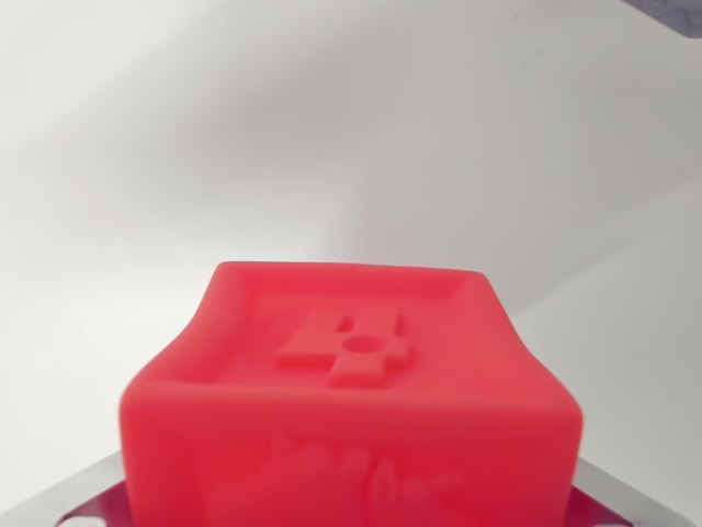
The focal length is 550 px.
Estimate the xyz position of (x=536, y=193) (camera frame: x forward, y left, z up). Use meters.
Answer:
(0.160, -0.053, 0.020)

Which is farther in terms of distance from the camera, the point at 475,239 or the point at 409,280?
the point at 475,239

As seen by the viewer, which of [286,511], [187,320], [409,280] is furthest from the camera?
[187,320]

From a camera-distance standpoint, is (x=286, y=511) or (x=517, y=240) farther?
(x=517, y=240)

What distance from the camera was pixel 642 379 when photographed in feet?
0.579

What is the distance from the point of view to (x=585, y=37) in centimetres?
14.8

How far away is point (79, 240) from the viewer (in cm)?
16.4

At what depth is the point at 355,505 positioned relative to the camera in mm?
66

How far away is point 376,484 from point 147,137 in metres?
0.127

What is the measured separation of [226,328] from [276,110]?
0.089 m

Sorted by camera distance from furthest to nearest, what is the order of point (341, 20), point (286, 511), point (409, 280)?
1. point (341, 20)
2. point (409, 280)
3. point (286, 511)

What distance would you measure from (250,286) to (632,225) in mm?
122

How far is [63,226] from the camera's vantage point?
16.2cm

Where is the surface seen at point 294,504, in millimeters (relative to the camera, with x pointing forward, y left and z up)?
(66, 8, -30)

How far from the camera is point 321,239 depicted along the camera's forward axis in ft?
0.538

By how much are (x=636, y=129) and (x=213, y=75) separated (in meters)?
0.122

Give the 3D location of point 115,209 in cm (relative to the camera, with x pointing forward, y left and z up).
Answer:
(16.1, 7.3, 1.5)

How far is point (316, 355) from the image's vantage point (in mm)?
74

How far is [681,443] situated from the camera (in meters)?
0.183

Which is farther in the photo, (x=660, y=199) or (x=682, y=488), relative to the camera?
(x=682, y=488)

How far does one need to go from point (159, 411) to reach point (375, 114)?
4.43 inches

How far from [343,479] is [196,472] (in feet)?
0.059

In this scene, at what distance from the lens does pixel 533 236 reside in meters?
0.164
